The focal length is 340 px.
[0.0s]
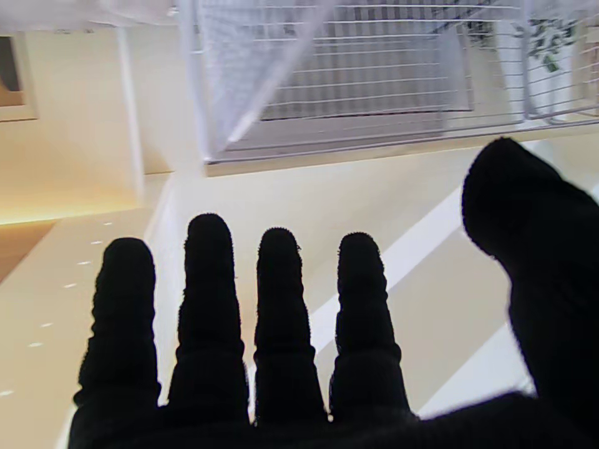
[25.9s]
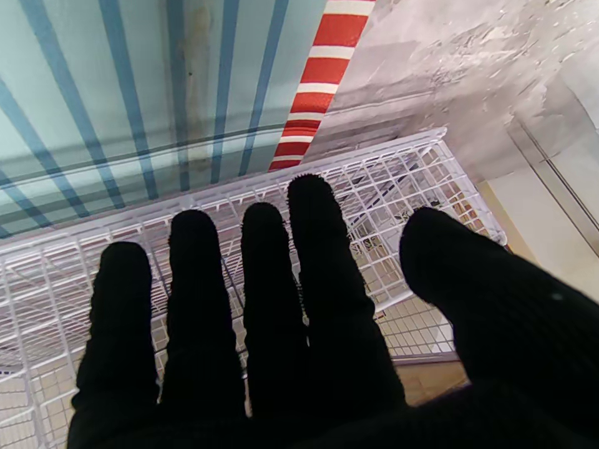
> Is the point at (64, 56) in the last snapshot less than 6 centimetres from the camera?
Nope
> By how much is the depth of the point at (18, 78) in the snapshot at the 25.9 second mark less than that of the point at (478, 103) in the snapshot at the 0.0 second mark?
44.7 centimetres
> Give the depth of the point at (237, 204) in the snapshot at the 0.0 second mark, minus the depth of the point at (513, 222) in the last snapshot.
-24.1 centimetres
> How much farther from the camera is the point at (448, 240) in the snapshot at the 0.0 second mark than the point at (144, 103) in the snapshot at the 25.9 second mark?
39.6 centimetres
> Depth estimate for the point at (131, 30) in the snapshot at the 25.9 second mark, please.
10.5 centimetres
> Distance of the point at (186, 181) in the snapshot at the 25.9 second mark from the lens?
19.2 centimetres
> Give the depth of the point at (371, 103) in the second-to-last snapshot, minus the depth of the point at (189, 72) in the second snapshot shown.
36.6 centimetres
